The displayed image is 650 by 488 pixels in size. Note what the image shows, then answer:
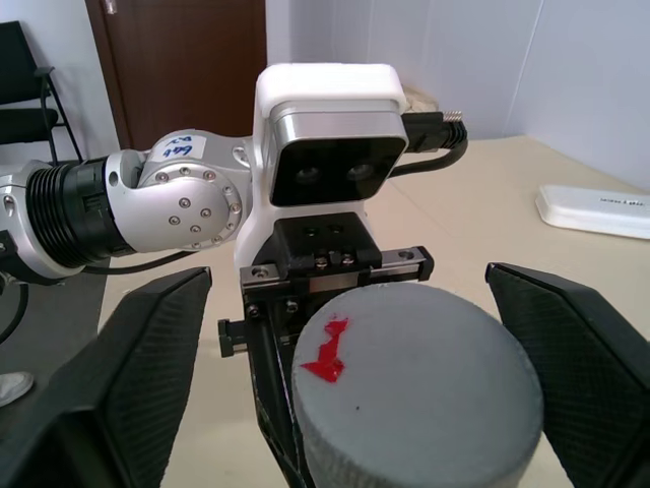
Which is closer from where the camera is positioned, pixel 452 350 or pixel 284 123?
pixel 452 350

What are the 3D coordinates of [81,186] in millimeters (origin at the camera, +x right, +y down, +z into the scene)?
(-122, -30, 211)

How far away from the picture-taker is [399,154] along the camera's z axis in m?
0.129

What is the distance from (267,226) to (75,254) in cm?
12.6

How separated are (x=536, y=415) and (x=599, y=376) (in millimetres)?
14

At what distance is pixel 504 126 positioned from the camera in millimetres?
877

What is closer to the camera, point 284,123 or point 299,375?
point 299,375

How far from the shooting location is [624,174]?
2.226 feet

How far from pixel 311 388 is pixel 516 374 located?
3.9 cm

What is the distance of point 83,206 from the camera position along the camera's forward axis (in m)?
0.211

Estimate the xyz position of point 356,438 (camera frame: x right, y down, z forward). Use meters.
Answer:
(0.007, 0.032, 0.066)

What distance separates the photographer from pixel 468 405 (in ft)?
0.238

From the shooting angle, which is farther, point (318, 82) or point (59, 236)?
point (59, 236)

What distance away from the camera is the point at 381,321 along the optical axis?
8.8cm

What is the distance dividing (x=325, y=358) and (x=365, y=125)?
0.228 ft

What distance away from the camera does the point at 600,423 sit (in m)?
0.063

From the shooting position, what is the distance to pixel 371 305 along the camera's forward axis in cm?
9.1

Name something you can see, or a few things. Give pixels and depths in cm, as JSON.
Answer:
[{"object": "grey lid", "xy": [416, 376], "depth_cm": 7.7}]
